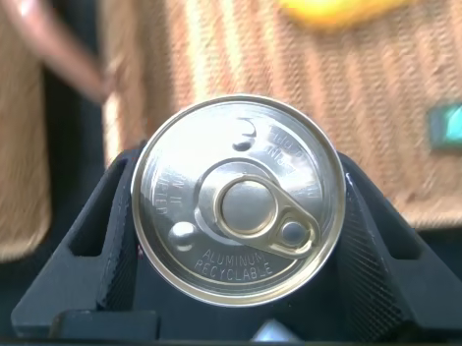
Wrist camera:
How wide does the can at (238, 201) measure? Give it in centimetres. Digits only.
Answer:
6.9
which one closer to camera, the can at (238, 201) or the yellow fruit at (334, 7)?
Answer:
can
